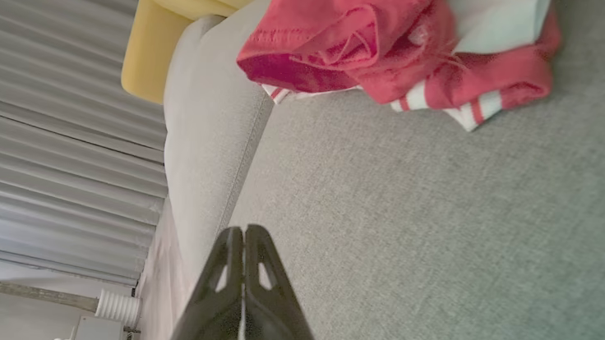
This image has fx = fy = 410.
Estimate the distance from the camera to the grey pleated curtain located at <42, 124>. 328.7 cm
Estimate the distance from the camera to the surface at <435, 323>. 15.3 cm
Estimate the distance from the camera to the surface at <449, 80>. 16.5 cm
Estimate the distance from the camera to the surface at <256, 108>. 60.6 cm
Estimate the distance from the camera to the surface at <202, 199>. 66.8 cm
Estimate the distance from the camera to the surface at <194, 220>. 68.4 cm
